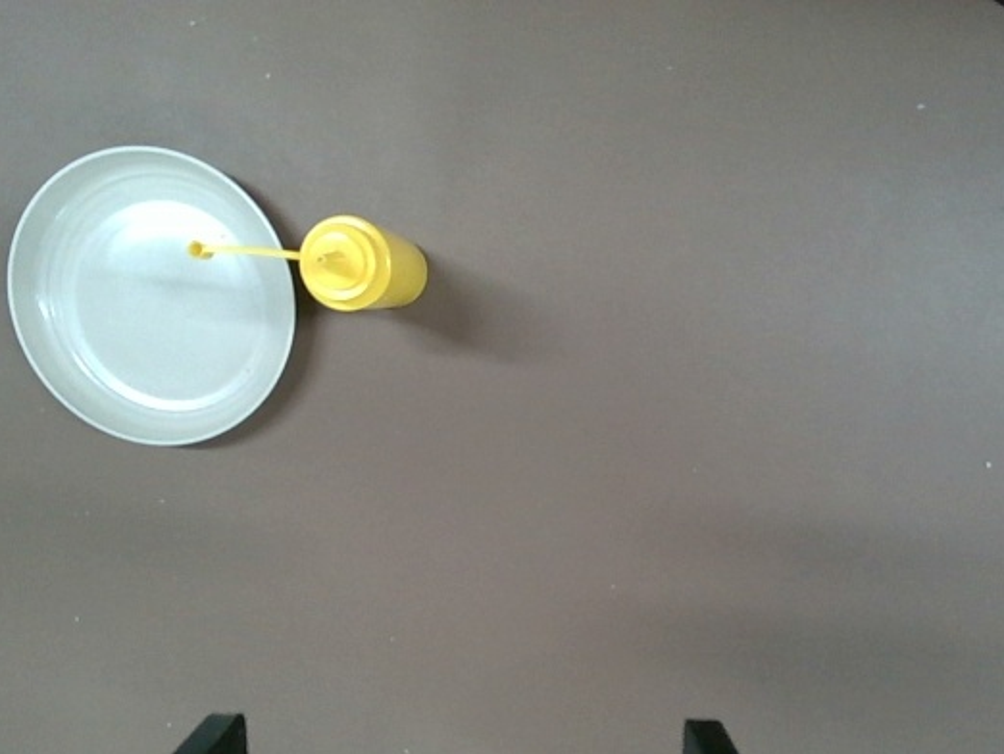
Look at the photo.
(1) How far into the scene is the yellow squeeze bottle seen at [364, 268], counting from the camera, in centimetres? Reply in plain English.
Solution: Measured from the camera, the yellow squeeze bottle seen at [364, 268] is 37 cm away.
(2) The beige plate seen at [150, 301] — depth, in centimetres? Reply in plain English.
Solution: The beige plate seen at [150, 301] is at a depth of 52 cm.
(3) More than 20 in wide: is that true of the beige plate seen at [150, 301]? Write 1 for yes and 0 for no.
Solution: 0
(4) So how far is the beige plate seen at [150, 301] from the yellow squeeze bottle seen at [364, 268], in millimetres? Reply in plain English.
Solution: In the real scene, the beige plate seen at [150, 301] and the yellow squeeze bottle seen at [364, 268] are separated by 237 mm, point to point.
